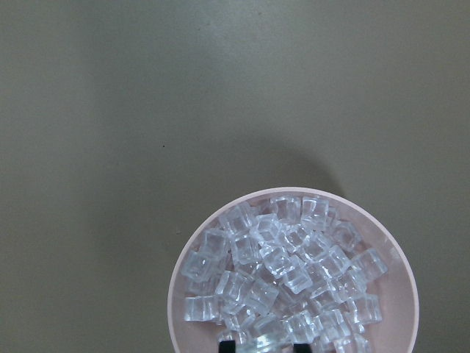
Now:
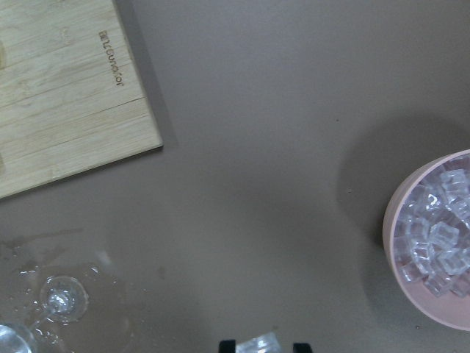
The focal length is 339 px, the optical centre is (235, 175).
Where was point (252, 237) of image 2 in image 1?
[61, 283]
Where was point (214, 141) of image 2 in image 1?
[20, 164]
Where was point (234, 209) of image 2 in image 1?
[41, 247]
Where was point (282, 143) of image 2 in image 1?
[99, 170]
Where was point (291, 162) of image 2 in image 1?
[109, 193]
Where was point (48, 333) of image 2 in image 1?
out of view
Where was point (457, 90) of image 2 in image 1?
[304, 117]
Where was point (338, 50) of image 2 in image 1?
[166, 64]
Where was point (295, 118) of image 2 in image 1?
[114, 141]
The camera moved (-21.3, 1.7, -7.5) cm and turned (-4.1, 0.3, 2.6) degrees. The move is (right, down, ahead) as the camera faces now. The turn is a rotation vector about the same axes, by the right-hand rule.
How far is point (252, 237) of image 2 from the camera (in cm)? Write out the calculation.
In image 1: (61, 283)
Lens distortion: small
Without the rotation = (61, 283) rotated by (4.1, -0.3, -2.6) degrees = (67, 265)
Shift in x = 67 - 252 = -185 px
Pixels from centre = 67 - 235 = -168 px
Depth = (focal length · move right - pixels from centre · move ahead) / shift = (339 · (-21.3) - (-168) · (-7.5)) / (-185) = (-7220.7 - 1260) / (-185) = -8480.7 / (-185) = 45.8 cm
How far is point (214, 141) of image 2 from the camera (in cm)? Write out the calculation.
In image 1: (20, 164)
Lens distortion: small
Without the rotation = (20, 164) rotated by (4.1, -0.3, -2.6) degrees = (16, 149)
Shift in x = 16 - 214 = -198 px
Pixels from centre = 16 - 235 = -219 px
Depth = (focal length · move right - pixels from centre · move ahead) / shift = (339 · (-21.3) - (-219) · (-7.5)) / (-198) = (-7220.7 - 1642.5) / (-198) = -8863.2 / (-198) = 44.8 cm
